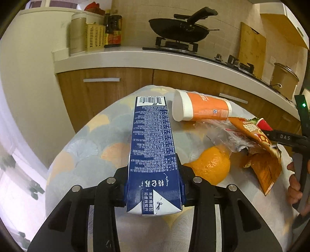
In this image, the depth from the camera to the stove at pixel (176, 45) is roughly 47.8 centimeters.
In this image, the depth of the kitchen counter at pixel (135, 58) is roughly 29.5 centimeters.
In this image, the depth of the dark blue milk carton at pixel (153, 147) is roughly 9.6 centimeters.
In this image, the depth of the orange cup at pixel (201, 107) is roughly 19.0 centimeters.
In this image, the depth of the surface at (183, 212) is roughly 11.0 centimeters.
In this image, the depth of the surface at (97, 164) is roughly 14.2 centimeters.
